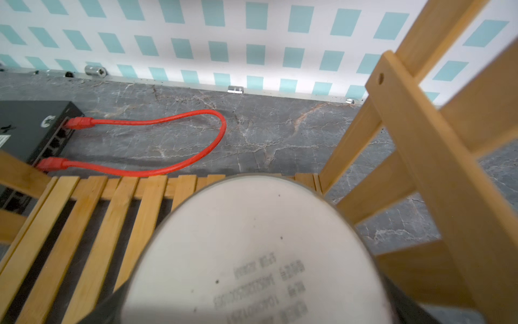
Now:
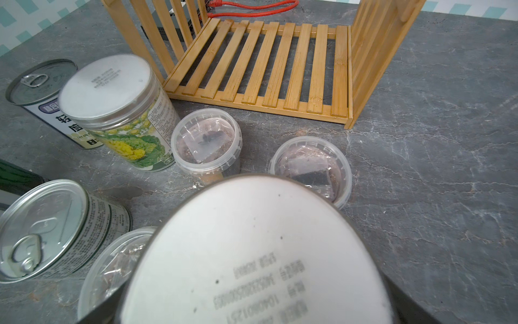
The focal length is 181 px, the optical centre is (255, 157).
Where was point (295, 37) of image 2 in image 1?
hidden
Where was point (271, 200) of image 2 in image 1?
moved
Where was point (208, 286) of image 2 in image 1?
moved
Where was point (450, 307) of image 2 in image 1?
out of view
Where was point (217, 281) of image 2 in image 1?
moved
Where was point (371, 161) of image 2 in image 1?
out of view
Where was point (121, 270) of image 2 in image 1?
out of view
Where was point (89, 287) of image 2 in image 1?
out of view
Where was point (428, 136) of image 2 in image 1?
out of view
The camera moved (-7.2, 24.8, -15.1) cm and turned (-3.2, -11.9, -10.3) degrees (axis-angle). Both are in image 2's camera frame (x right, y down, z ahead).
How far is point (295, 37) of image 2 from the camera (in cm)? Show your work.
Same point in image 1: hidden, so can't triangulate
Depth ≈ 36.0 cm
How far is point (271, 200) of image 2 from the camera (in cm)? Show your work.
Same point in image 1: it moved, so can't triangulate
Depth ≈ 7.9 cm
